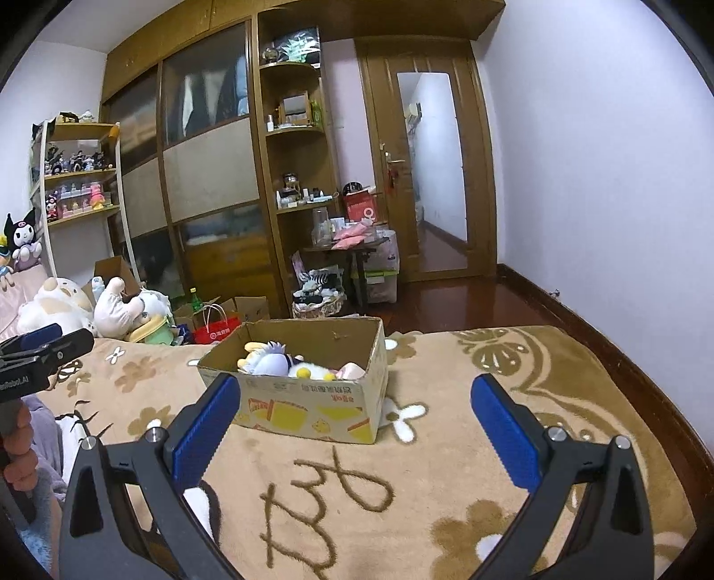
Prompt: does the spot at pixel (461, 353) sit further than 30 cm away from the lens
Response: Yep.

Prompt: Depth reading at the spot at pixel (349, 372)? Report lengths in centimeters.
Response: Around 34 cm.

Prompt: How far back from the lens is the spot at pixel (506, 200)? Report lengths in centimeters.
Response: Around 176 cm.

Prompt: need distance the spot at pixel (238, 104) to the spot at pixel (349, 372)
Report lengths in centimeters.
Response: Around 156 cm.

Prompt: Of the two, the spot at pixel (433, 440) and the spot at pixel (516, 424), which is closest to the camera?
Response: The spot at pixel (516, 424).

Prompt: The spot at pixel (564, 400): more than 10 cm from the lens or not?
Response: Yep.

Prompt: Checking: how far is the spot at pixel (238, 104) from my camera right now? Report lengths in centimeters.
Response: Around 116 cm.

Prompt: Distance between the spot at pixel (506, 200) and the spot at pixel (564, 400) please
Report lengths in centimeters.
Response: Around 190 cm.

